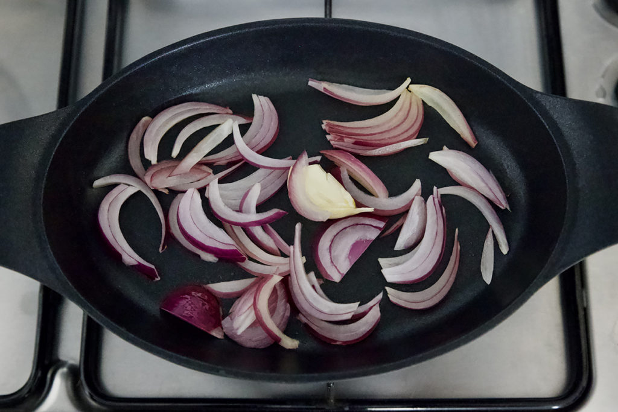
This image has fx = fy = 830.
(1) What's larger, the pale onion slice at (357, 92) or the pan interior at (302, 129)? Return JSON.
Solution: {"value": "pan interior"}
(2) In the actual world, the pale onion slice at (357, 92) is how far from the pan interior at (302, 129), in centimetres? Return JSON.
Solution: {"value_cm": 4.0}
(3) Hey, how wide's the pale onion slice at (357, 92), in centimetres? Return JSON.
Solution: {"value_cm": 1.0}
